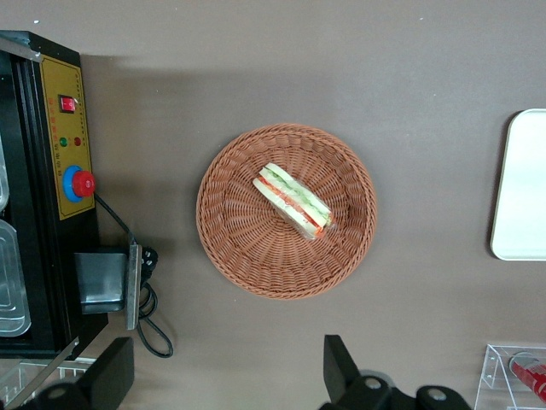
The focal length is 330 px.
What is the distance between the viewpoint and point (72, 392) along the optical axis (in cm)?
10.0

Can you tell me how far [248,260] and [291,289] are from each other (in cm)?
9.0

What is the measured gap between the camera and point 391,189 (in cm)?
58.1

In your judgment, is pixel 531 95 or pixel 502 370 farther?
pixel 502 370

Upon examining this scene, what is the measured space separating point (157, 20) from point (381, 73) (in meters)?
0.37

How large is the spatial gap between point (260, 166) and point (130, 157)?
22.9cm

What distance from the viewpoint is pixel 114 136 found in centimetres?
56.7

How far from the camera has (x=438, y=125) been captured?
21.92 inches

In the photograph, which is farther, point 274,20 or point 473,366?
point 473,366

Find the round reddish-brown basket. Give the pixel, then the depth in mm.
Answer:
(230, 248), 580 mm

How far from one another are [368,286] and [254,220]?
247 millimetres

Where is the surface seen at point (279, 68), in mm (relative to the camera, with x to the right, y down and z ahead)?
(7, -230, 541)

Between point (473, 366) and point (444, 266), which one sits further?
point (473, 366)

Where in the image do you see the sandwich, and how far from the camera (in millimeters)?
(293, 201), 489 millimeters

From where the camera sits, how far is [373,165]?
572 millimetres

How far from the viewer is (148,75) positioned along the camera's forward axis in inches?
21.49

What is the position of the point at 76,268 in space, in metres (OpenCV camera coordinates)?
(-0.318, 0.095, 0.526)

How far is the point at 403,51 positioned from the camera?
53.3 centimetres

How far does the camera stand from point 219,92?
55.0 centimetres

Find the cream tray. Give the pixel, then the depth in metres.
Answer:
[522,184], 0.573 metres
